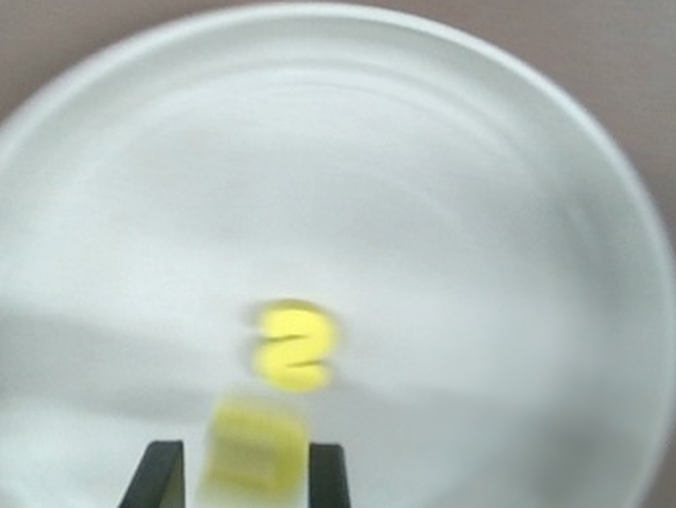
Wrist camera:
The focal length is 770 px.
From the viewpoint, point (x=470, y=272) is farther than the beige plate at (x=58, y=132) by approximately 38 millimetres.
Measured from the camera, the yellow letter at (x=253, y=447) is 193 millimetres away.
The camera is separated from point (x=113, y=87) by 175 millimetres.
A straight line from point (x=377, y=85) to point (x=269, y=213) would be 44 millimetres long.
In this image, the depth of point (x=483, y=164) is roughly 202 millimetres.
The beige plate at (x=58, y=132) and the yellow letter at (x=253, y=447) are 91 millimetres apart.
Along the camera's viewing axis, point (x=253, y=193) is 201 millimetres out.
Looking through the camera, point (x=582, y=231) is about 207 millimetres away.
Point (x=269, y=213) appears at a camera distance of 203 millimetres.
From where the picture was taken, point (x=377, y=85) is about 192 millimetres away.
